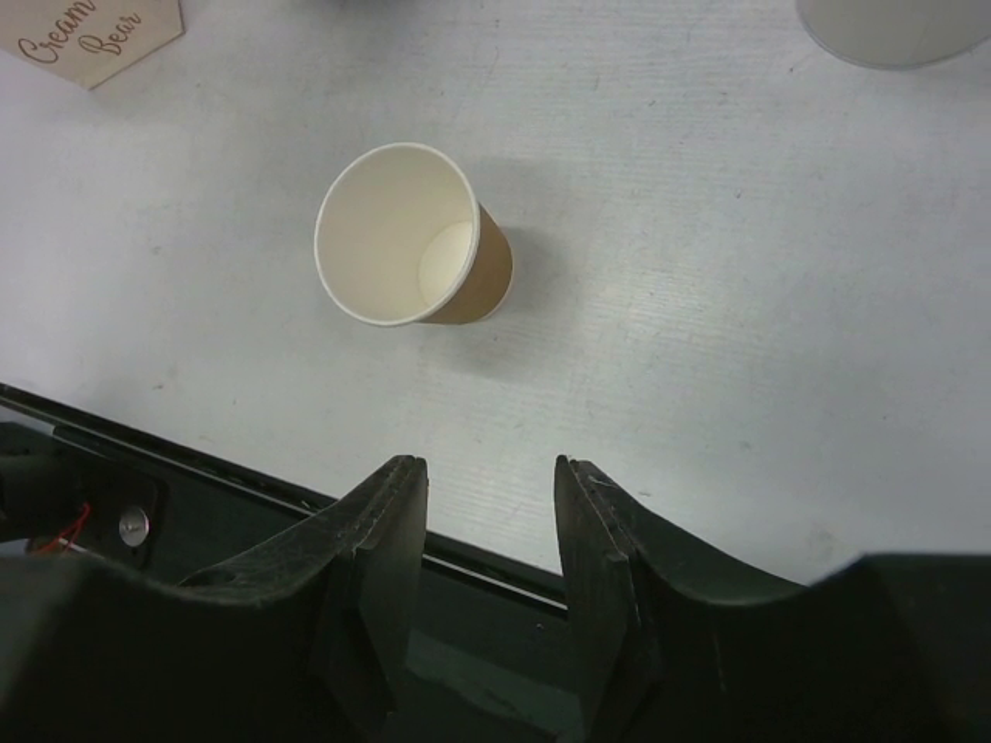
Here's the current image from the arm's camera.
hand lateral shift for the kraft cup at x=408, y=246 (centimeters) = 4.8 to the left
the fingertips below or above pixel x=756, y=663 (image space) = above
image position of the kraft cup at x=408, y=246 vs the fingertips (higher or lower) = higher
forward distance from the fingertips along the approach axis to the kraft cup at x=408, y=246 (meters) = 0.212
